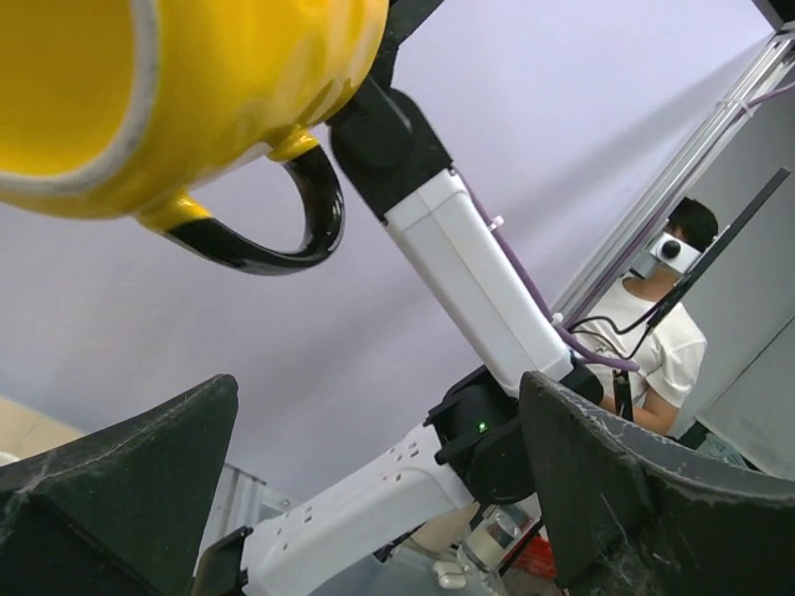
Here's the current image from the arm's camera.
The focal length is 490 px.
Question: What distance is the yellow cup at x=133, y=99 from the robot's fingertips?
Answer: 99mm

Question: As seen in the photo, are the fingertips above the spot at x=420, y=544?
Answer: yes

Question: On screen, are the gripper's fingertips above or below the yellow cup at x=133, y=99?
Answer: below

